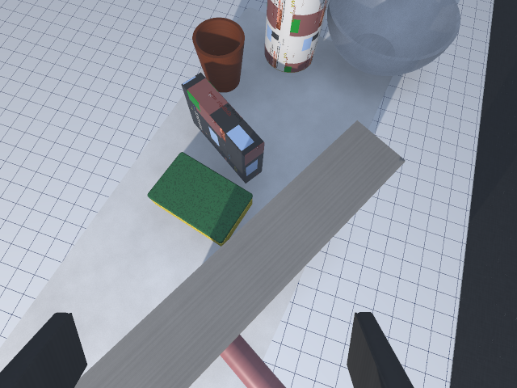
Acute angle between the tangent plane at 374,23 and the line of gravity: 51 degrees
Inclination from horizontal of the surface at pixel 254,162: 90 degrees
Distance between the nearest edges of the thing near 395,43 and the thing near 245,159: 5.9 inches
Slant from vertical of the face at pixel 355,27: 52 degrees
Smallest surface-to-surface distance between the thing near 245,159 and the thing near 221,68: 1.0 inches
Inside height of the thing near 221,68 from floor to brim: 2.3 inches
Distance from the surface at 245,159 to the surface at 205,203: 2.4 inches
